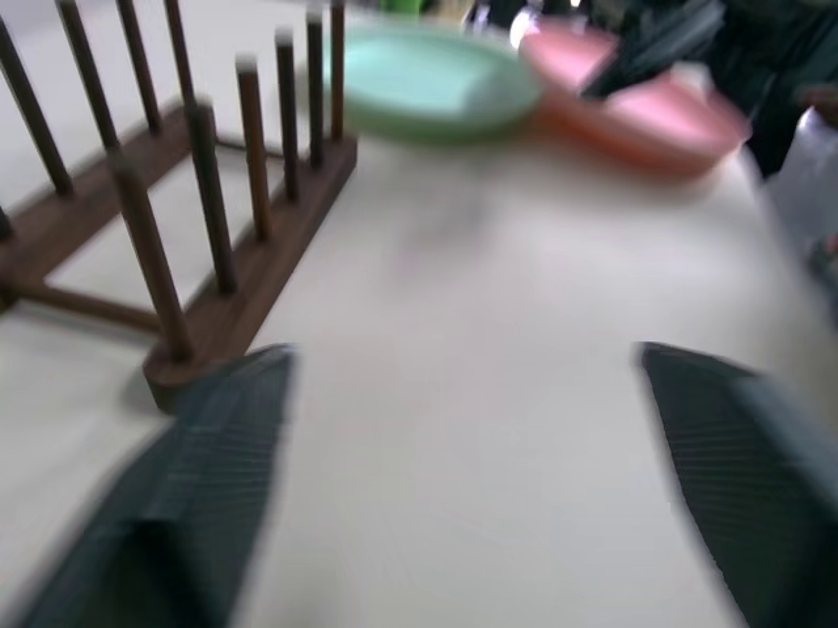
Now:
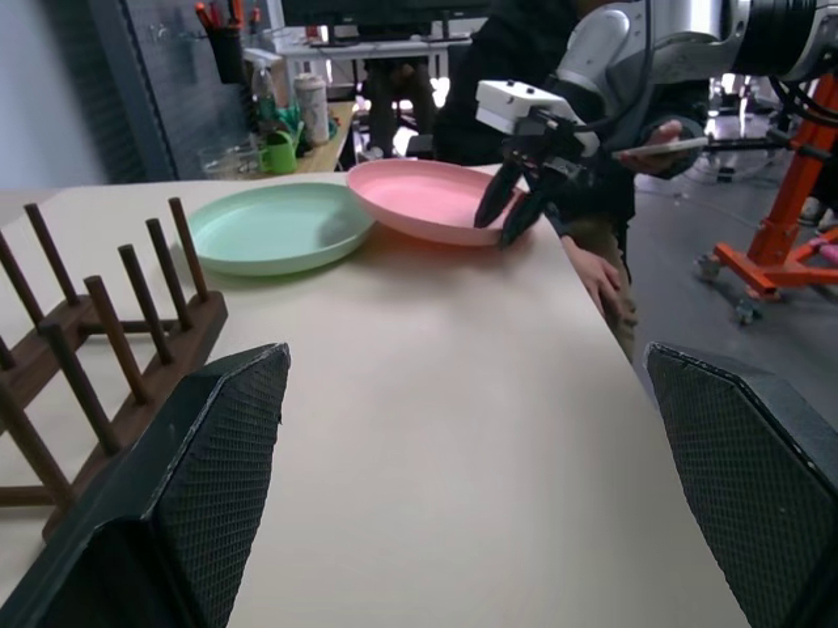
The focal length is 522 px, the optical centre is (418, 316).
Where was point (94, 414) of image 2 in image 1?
[219, 237]
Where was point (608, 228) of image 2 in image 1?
hidden
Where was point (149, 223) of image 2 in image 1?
[312, 20]
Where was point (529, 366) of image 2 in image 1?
[704, 327]
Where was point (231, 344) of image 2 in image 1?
[357, 198]
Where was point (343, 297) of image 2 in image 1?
[489, 179]
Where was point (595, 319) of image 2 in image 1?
[784, 292]
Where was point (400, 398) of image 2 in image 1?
[550, 320]
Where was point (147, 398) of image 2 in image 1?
[268, 237]
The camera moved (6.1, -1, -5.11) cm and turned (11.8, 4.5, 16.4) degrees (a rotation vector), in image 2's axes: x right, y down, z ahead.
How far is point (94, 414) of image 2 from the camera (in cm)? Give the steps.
Match in image 1: (219, 237)
Lens distortion: small
Without the rotation = (219, 237) rotated by (-11.8, -4.5, -16.4) degrees = (171, 410)
Disparity in x = 171 - 94 = 77 px
Pixels from centre = 171 - 418 = -247 px
Depth = (focal length · move right - pixels from centre · move ahead) / disparity = (522 · 6.1 - (-247) · (-5.11)) / 77 = (3184.2 - 1262.17) / 77 = 1922.03 / 77 = 25.0 cm
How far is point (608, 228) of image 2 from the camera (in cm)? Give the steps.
Match in image 1: hidden, so can't triangulate
Depth ≈ 103.0 cm
